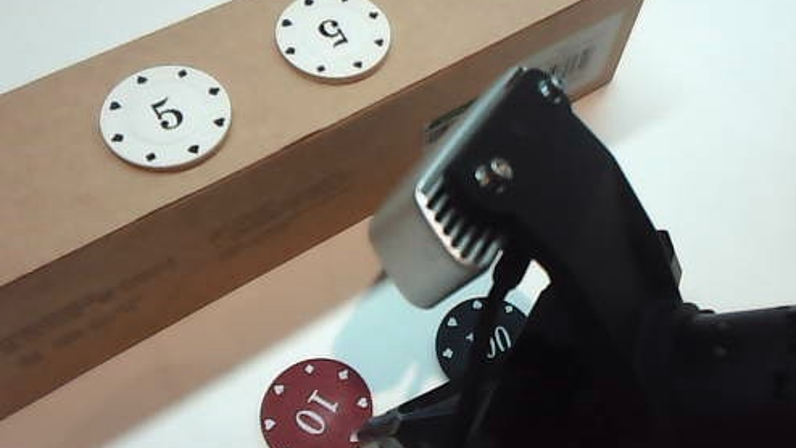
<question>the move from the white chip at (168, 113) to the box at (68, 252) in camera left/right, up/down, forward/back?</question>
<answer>Left: 1.9 cm, down: 4.2 cm, back: 2.2 cm.</answer>
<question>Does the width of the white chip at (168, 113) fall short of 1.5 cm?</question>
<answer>Nope.</answer>
